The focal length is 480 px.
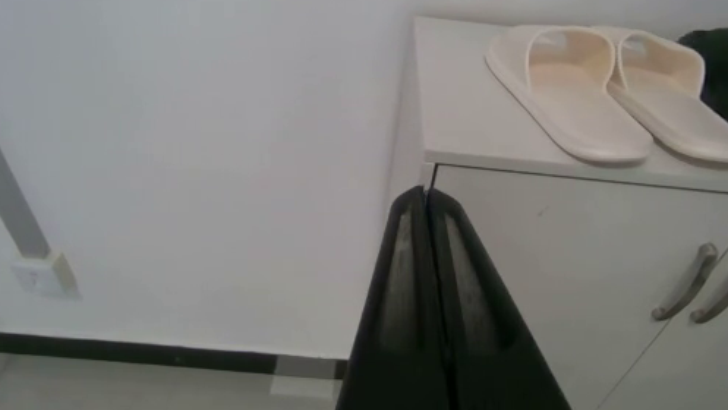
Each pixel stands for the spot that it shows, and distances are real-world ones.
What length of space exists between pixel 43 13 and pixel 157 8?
13.0 centimetres

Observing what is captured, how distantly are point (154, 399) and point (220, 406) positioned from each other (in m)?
0.124

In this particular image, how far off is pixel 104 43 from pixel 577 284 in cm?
57.1

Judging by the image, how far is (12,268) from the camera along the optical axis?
76.2cm

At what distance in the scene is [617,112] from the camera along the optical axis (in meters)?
0.345

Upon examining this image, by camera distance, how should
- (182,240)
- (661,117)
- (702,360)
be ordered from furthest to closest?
(182,240), (702,360), (661,117)

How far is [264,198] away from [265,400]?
452 mm

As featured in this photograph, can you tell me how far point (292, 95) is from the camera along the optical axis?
1.959 ft

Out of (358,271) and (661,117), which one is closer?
(661,117)

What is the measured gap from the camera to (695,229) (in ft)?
1.147

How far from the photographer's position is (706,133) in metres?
0.329

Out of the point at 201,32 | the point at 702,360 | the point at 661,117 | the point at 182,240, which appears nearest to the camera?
the point at 661,117

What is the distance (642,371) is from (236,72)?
1.838 feet

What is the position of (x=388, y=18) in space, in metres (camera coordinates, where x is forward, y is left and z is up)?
(0.540, -0.028, 0.209)

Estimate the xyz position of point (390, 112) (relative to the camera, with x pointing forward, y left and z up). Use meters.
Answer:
(0.597, -0.033, 0.116)

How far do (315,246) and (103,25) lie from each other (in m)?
0.393

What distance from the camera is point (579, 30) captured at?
0.374m

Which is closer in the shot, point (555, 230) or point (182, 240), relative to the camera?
point (555, 230)

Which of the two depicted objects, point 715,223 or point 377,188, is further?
point 377,188

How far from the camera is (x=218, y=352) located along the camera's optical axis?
2.998ft

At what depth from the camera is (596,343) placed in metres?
0.441

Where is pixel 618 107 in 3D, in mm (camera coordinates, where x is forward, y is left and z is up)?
(351, -192, 74)

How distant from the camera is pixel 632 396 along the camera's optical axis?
495 millimetres
